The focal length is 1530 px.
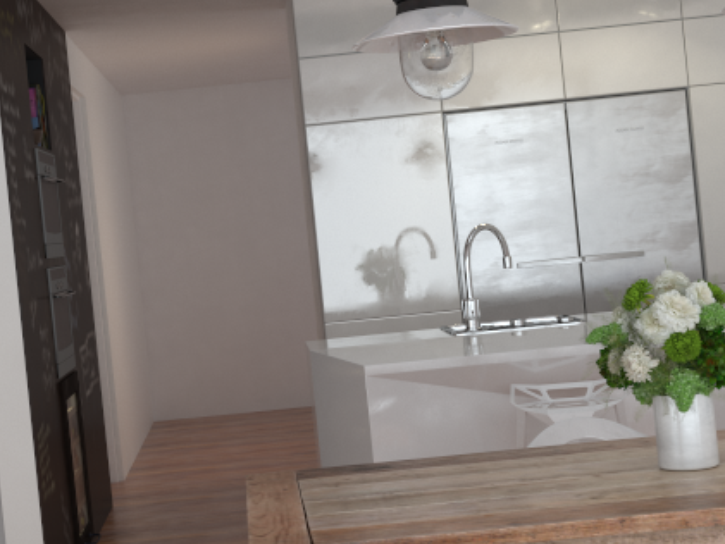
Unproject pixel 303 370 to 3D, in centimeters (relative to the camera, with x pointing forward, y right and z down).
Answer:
(1168, -45, 76)

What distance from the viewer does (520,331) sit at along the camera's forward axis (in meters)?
5.65

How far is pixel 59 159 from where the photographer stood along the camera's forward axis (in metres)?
7.08

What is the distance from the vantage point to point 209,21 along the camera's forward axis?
8115 millimetres

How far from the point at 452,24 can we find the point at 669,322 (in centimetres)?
80

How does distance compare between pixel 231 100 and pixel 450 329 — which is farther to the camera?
pixel 231 100

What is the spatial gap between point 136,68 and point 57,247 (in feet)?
11.4

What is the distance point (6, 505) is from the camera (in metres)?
5.48

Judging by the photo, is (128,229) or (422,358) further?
(128,229)

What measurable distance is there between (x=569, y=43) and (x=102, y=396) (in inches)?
134

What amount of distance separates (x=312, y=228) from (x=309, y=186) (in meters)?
0.21

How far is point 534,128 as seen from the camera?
23.4ft

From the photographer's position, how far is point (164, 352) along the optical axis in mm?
11596

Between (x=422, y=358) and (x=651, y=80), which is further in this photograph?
(x=651, y=80)

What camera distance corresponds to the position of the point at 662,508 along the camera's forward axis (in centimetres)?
307

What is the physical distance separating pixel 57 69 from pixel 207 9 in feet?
2.77

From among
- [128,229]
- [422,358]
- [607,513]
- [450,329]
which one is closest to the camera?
[607,513]

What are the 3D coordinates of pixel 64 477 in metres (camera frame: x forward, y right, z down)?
(6.18, -1.22, 0.84)

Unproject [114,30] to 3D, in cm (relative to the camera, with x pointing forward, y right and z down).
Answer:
(803, -132, -129)

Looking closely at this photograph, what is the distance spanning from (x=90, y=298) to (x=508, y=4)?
8.52 feet

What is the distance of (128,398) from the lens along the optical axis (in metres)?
9.58

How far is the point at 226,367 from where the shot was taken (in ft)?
38.2

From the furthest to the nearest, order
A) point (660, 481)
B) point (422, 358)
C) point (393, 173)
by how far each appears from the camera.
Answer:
point (393, 173) > point (422, 358) > point (660, 481)
